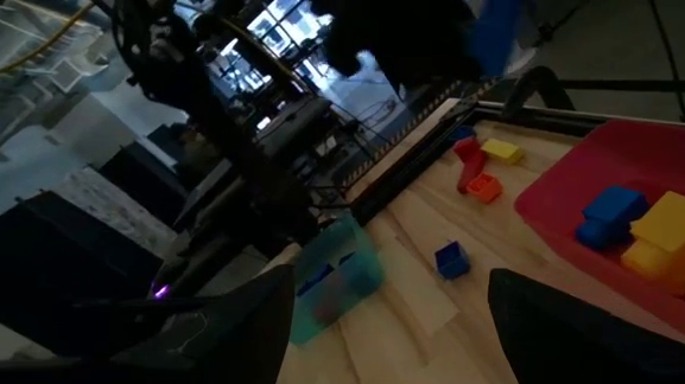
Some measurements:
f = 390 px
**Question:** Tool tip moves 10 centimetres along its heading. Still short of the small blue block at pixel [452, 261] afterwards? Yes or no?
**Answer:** yes

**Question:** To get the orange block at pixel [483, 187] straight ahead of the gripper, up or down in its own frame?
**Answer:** down

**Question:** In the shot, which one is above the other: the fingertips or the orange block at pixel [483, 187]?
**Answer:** the orange block at pixel [483, 187]

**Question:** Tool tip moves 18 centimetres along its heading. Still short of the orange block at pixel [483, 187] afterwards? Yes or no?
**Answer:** yes

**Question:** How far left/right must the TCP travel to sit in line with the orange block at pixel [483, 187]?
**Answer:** right 14.8 centimetres

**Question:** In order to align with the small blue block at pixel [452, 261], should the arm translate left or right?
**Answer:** right

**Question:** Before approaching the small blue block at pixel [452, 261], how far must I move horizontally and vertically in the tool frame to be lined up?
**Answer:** right 9.4 centimetres and down 14.5 centimetres

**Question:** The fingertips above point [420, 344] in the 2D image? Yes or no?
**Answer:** yes

